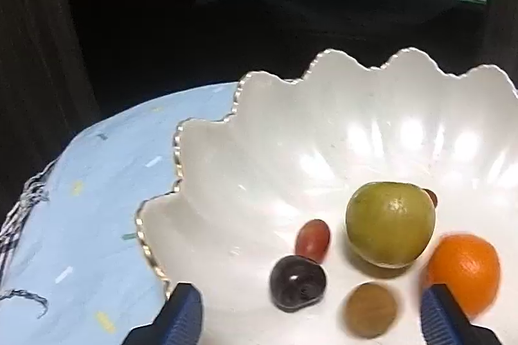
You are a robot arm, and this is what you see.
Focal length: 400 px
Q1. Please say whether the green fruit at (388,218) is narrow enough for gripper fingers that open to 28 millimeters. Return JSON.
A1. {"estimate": false}

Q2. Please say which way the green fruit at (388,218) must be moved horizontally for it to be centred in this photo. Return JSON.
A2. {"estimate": "left"}

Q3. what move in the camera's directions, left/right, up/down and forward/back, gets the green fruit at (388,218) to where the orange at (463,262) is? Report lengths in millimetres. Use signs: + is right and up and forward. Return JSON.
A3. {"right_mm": 32, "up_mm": -19, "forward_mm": -17}

